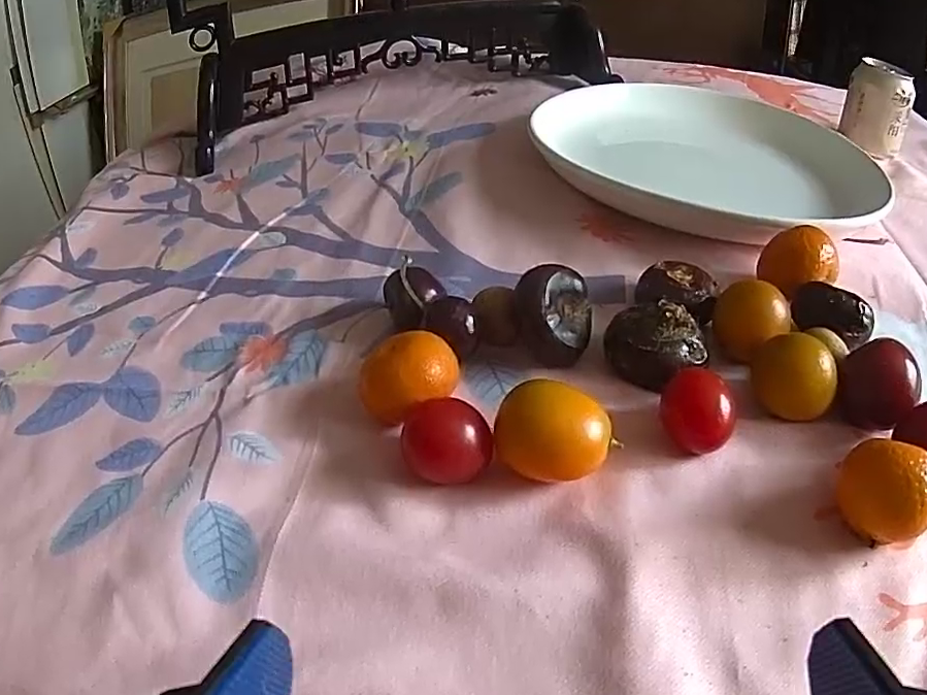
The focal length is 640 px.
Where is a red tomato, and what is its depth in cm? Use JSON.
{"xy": [699, 408], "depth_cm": 22.5}
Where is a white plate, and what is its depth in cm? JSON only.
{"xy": [682, 157], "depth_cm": 42.5}
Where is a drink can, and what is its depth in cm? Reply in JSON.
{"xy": [883, 92], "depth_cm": 45.2}
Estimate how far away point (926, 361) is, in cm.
28.6
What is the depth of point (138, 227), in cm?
36.6
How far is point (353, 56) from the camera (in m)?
0.478
